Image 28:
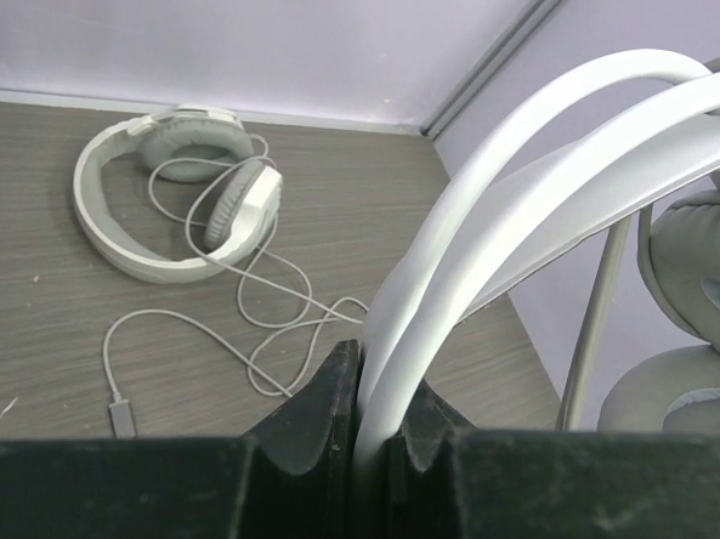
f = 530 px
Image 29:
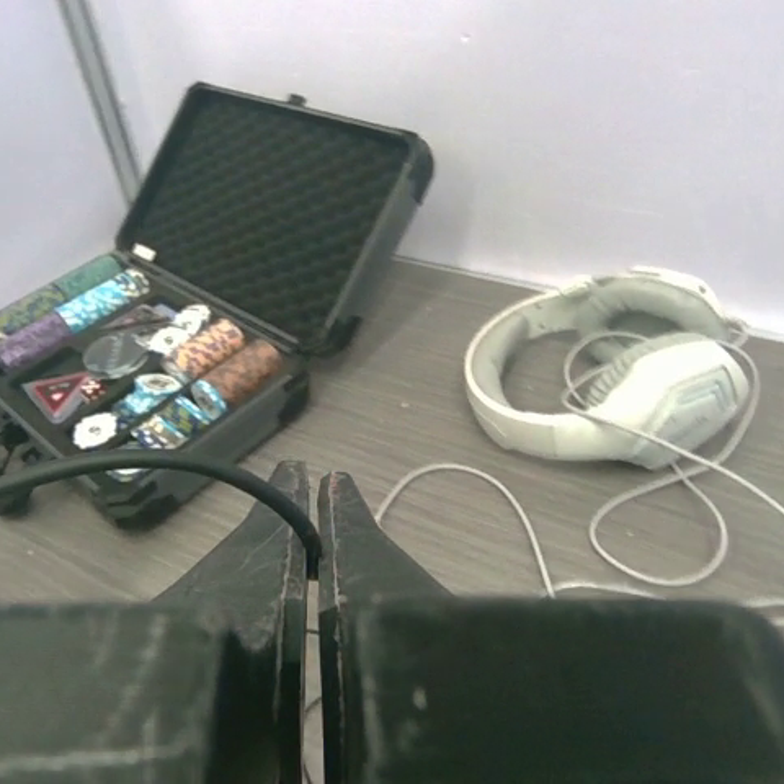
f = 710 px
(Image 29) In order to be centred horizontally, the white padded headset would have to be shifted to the left.
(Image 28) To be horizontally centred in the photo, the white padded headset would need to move right.
